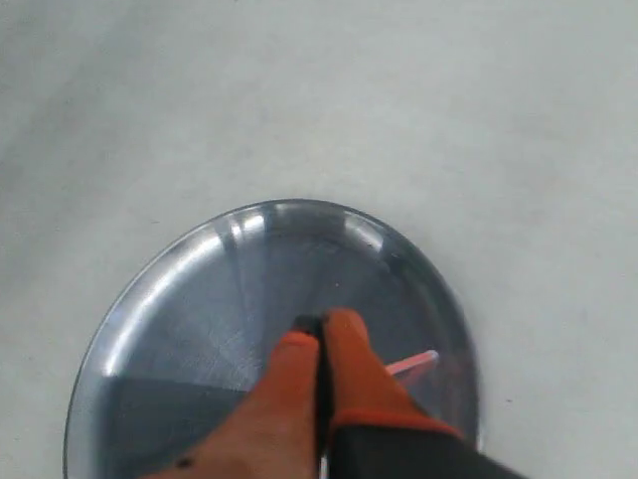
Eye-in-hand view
what is distance of the surface at (x=435, y=129) to the camera 364 mm.
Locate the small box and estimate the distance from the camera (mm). I can't answer that: there isn't a small box in the photo.
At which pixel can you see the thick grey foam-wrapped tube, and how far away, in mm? I can't spot any thick grey foam-wrapped tube.
Estimate the distance from the camera to the surface at (x=305, y=175). 383 mm.
Where in the image do you see the plate, and how far from the camera (in mm)? (x=147, y=292), 364 mm
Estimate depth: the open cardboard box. I can't tell, because I don't see any open cardboard box.
Is there a stick in view? Yes.
